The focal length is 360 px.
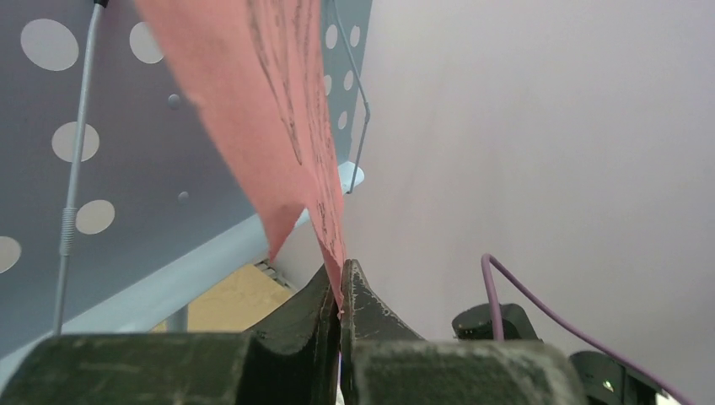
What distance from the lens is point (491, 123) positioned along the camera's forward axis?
23.42 inches

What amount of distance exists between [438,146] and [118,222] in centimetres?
54.3

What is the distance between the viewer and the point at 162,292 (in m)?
0.231

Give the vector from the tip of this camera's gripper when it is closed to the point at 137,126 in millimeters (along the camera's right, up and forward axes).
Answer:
(-114, 67, 47)

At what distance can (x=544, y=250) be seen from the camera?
0.596m

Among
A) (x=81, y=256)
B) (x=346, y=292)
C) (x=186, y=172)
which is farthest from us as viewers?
(x=186, y=172)

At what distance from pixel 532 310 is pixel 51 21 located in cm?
69.5

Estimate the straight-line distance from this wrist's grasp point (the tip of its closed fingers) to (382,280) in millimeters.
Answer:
683

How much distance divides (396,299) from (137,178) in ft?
2.201

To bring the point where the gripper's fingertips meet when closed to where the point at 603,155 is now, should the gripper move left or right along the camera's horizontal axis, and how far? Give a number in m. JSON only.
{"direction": "right", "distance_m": 0.353}

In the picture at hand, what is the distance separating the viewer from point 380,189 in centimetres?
75.5

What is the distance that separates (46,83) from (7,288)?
3.76 inches

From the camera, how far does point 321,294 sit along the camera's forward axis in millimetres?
100

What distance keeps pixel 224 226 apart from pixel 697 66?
0.568 metres

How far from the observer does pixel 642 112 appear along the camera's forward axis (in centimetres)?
47.8

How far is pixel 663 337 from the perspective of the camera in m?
0.528

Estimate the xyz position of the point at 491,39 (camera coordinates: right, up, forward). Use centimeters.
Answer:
(20.0, 25.5, 56.0)

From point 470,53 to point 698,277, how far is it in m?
0.453

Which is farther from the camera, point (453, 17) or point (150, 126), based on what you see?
point (453, 17)

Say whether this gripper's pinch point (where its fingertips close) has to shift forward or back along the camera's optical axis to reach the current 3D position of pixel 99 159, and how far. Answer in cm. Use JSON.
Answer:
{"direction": "forward", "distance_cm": 3.6}

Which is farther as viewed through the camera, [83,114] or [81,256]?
[81,256]

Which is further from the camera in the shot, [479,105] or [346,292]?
[479,105]

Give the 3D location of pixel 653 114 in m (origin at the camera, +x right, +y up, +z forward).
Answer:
(0.383, 0.118, 0.473)

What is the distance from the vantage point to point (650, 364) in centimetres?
54.7

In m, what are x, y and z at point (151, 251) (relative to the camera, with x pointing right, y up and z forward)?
(-0.135, -0.030, 0.231)

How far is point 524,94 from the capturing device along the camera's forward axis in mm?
554

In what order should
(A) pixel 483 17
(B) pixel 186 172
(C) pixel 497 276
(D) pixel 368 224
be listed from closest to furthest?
(B) pixel 186 172 < (A) pixel 483 17 < (C) pixel 497 276 < (D) pixel 368 224
